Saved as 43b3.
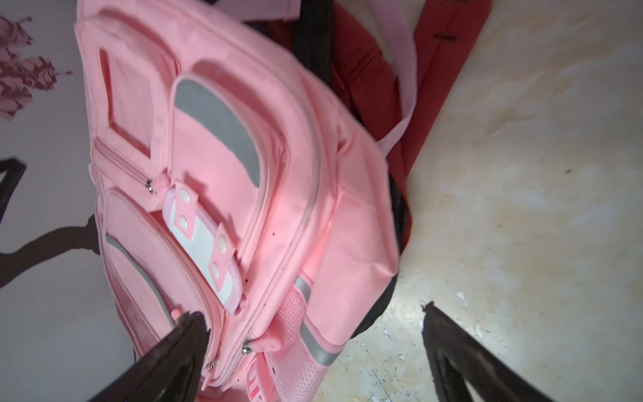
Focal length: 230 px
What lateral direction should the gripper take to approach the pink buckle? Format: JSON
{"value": "left"}
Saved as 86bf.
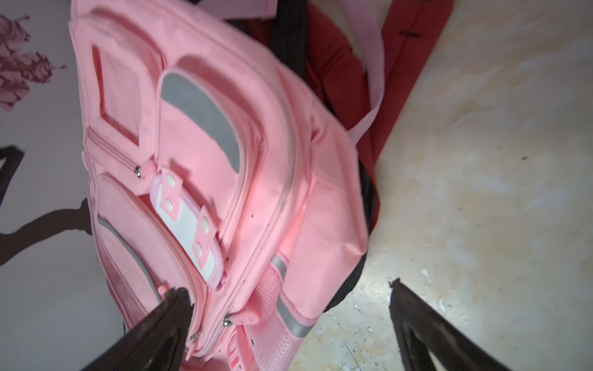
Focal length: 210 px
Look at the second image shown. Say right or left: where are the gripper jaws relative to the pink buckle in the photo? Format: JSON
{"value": "right"}
